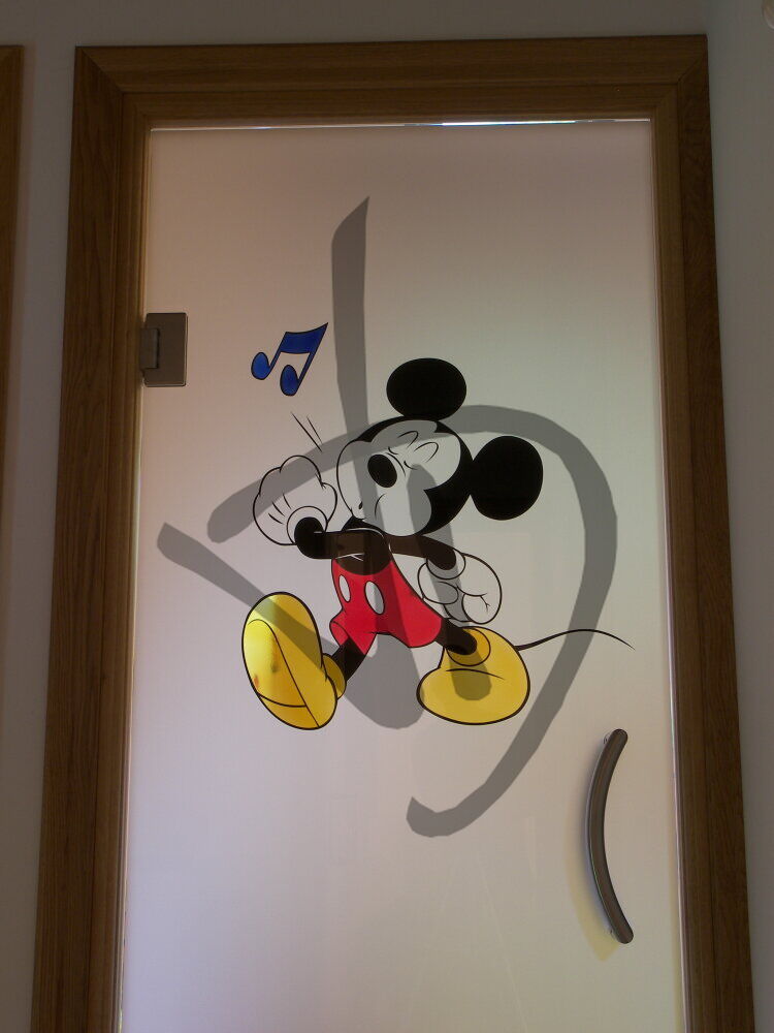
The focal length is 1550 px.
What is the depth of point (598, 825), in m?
1.798
